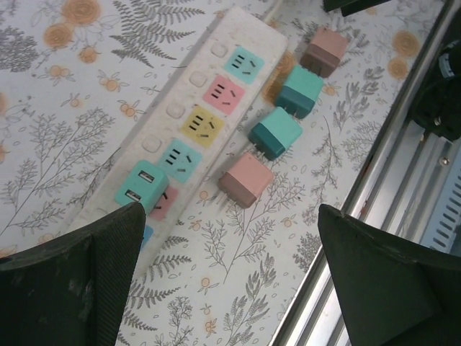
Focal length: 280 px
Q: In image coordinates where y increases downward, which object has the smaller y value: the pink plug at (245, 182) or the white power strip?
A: the white power strip
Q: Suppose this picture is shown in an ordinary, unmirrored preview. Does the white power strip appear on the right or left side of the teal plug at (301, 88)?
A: left
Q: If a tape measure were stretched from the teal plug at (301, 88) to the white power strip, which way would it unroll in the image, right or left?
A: left
